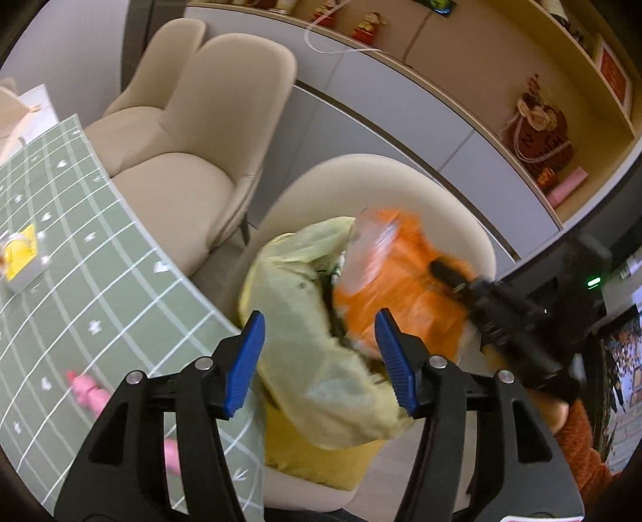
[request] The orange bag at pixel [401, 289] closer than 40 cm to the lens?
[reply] yes
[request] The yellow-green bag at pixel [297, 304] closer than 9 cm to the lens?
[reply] no
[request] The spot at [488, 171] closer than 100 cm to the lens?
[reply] yes
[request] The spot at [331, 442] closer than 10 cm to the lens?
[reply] no
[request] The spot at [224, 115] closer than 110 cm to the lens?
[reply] yes
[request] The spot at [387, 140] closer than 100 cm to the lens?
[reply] yes
